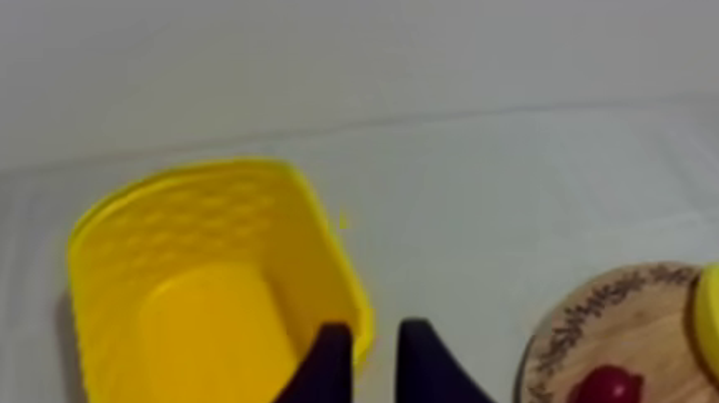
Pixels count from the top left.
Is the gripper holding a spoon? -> No, it isn't.
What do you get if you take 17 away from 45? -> Taking 17 away from 45 leaves 28.
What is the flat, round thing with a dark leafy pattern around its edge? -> A wooden board or plate
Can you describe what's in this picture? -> Dark gripper fingers reach over a pale surface with a yellow basket on the left and a round, wood-coloured board holding a red item and part of something yellow on the right.
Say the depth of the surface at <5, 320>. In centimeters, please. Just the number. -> 53.8
